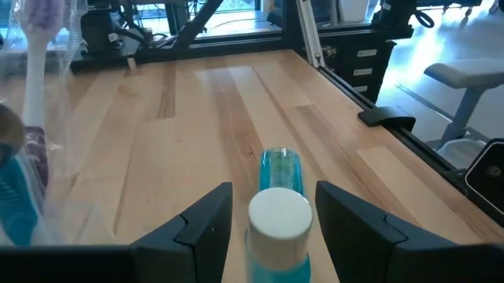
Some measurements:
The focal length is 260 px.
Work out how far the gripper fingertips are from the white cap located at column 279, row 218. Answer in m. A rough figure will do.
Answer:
0.02
